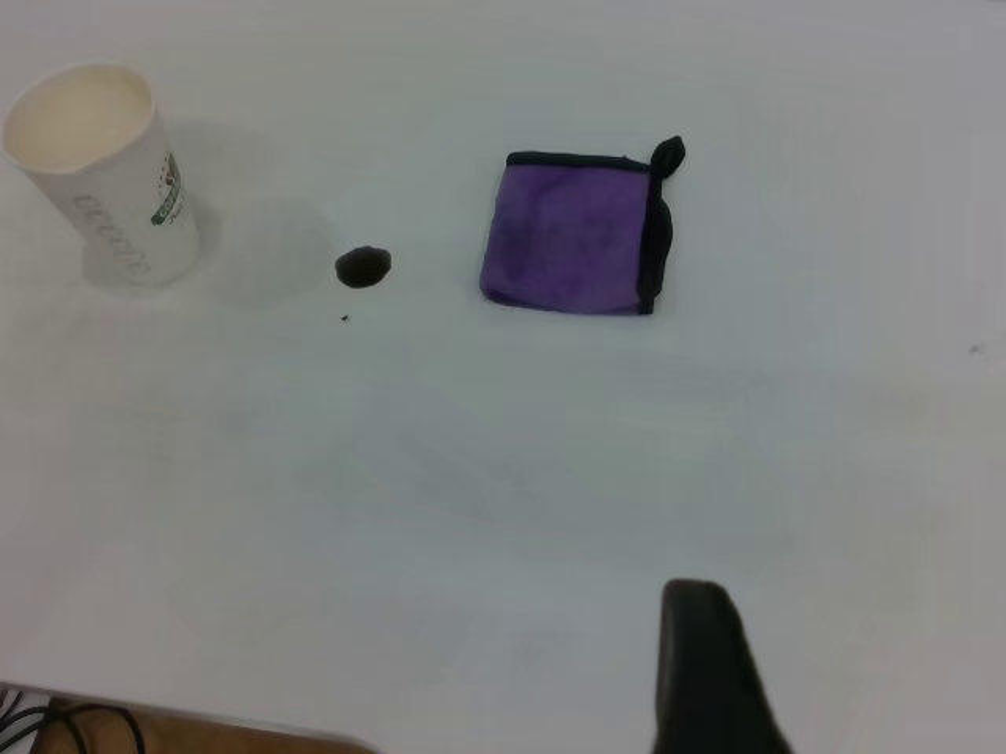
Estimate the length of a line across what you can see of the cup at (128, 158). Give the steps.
True size ≈ 7.2 cm
Endpoints: (67, 215), (162, 128)
Size in pixels = √((162 − 67)² + (215 − 128)²) = 129 px
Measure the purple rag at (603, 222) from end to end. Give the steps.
True size ≈ 11.3 cm
Endpoints: (496, 206), (671, 232)
Size in pixels = √((671 − 496)² + (232 − 206)²) = 177 px
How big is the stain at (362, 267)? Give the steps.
True size ≈ 3.5 cm
Endpoints: (335, 267), (390, 267)
Size in pixels = 390 − 335 = 55 px
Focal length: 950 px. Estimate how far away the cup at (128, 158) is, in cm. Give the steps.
Distance from the camera = focal length × true size ÷ size in pixels = 950 × 7.2 ÷ 129 = 53.0 cm
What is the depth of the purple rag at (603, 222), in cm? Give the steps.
Distance from the camera = focal length × true size ÷ size in pixels = 950 × 11.3 ÷ 177 = 60.6 cm
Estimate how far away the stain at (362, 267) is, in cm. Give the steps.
Distance from the camera = focal length × true size ÷ size in pixels = 950 × 3.5 ÷ 55 = 60.5 cm
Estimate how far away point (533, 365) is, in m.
0.560
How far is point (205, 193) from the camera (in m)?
0.653
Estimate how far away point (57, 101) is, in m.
0.544
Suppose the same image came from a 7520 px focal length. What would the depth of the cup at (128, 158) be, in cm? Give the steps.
Distance from the camera = focal length × true size ÷ size in pixels = 7520 × 7.2 ÷ 129 = 419.7 cm
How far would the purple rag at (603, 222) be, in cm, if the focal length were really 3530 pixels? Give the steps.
Distance from the camera = focal length × true size ÷ size in pixels = 3530 × 11.3 ÷ 177 = 225.4 cm
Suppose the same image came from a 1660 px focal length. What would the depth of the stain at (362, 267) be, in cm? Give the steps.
Distance from the camera = focal length × true size ÷ size in pixels = 1660 × 3.5 ÷ 55 = 105.6 cm
